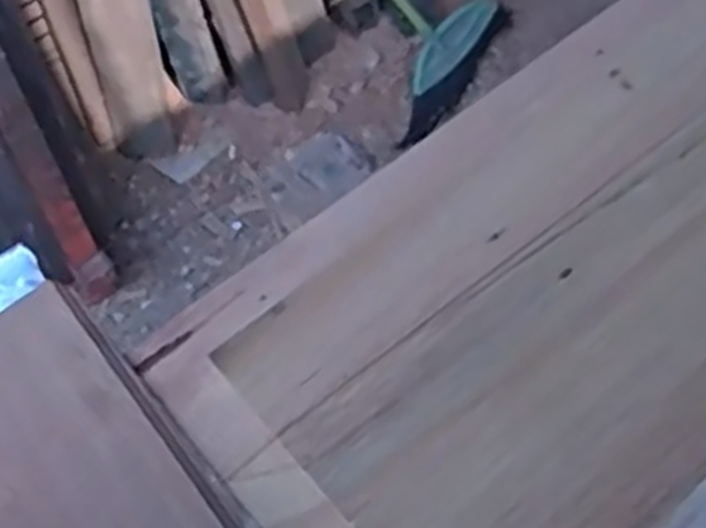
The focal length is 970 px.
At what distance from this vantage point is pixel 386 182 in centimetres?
72.7

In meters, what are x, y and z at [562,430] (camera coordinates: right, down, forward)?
(0.130, 0.105, 0.628)

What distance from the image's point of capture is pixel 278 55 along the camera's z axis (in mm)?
1798

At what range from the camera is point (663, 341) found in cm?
66.2

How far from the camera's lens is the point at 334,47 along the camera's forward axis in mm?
1851

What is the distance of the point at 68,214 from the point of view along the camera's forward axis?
57.88 inches

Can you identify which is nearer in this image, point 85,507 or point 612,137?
point 85,507

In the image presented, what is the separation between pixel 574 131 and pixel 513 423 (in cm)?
24.3

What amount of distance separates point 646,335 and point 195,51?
1224 millimetres

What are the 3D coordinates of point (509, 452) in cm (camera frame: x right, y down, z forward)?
(9.6, 11.8, 61.9)

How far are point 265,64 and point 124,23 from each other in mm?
330

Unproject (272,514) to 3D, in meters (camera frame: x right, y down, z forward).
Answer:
(-0.051, 0.156, 0.598)

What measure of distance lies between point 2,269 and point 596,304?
41.6 cm

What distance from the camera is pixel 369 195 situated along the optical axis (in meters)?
0.721

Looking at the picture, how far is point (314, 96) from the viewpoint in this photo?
1.796m

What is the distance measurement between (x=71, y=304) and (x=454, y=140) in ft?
1.016

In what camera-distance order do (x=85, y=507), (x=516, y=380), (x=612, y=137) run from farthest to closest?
(x=612, y=137) > (x=516, y=380) > (x=85, y=507)

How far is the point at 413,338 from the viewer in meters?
0.655

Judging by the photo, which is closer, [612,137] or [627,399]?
[627,399]

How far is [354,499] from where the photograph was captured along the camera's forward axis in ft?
1.968

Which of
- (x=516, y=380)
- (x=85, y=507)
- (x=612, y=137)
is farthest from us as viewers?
(x=612, y=137)

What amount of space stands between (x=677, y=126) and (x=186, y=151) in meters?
1.137
